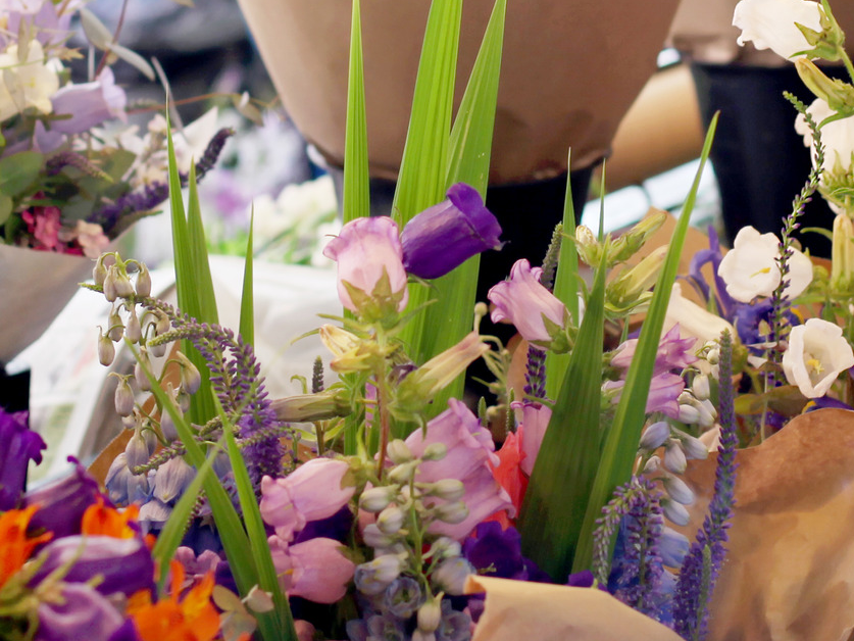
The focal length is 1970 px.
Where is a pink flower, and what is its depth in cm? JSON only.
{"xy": [461, 465], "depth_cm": 93.3}
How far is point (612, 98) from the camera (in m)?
1.44
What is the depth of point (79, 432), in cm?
141.3
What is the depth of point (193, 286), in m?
1.02
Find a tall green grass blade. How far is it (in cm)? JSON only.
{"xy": [639, 377], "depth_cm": 95.1}
